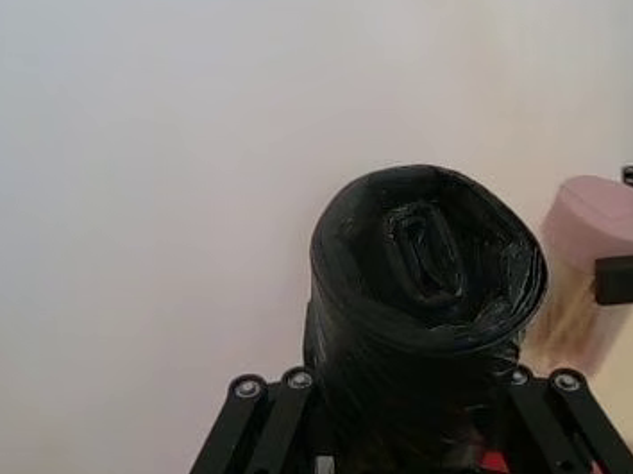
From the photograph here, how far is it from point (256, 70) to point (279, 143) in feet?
0.134

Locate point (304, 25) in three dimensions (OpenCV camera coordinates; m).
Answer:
(-0.005, -0.108, 0.365)

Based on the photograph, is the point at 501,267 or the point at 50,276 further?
the point at 50,276

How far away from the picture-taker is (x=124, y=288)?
315 millimetres

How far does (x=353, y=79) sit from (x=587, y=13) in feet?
1.187

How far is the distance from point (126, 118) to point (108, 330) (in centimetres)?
9.1

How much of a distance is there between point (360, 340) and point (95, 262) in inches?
7.88

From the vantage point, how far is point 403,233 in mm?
139

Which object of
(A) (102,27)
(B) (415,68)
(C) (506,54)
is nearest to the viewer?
(A) (102,27)

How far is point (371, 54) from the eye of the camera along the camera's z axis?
409 millimetres

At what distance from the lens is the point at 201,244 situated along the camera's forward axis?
1.131 ft

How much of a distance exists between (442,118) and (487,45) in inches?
3.00

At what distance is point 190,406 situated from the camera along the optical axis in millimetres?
359

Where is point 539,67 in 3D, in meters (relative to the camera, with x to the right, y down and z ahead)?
(0.189, -0.144, 0.585)

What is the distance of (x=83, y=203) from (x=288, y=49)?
0.436 feet

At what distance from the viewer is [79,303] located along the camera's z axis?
30.0 cm

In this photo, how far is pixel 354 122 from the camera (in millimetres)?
411

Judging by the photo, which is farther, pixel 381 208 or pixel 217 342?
pixel 217 342

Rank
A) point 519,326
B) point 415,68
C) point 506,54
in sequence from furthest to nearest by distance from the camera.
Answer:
1. point 506,54
2. point 415,68
3. point 519,326

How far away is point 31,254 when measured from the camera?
0.918 ft

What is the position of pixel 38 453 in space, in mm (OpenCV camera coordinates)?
(-114, 89, 298)

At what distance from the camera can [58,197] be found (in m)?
0.284

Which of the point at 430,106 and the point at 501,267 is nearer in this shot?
the point at 501,267
